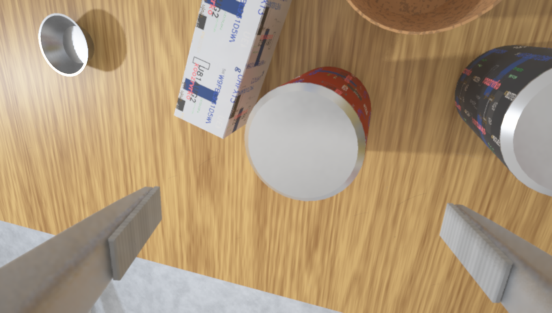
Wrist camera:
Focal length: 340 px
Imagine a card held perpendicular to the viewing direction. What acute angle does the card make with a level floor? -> 26 deg.
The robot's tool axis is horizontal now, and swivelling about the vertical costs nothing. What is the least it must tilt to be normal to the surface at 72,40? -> 90 deg.
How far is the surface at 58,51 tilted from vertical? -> 30 deg.
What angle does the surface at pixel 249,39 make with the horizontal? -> 1 deg.
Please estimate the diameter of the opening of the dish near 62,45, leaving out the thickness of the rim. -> 0.05m.
